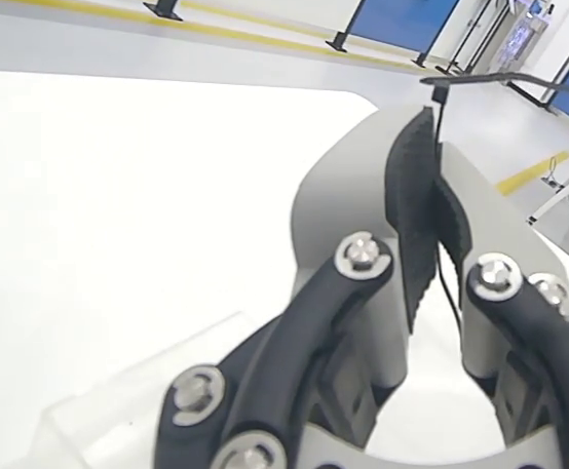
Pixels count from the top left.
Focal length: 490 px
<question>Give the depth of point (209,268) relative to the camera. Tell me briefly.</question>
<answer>34.2 cm.</answer>
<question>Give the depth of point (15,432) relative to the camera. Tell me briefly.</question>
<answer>23.2 cm.</answer>
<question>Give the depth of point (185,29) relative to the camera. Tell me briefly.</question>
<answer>253.9 cm.</answer>
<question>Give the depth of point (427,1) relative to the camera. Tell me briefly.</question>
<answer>364.0 cm.</answer>
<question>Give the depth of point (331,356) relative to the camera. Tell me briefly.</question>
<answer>8.6 cm.</answer>
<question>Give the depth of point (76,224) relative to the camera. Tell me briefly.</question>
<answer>32.9 cm.</answer>
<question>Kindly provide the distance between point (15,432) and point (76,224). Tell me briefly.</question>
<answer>Somewhere around 12.8 cm.</answer>
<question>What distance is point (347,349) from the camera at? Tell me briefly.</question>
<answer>Roughly 9.0 cm.</answer>
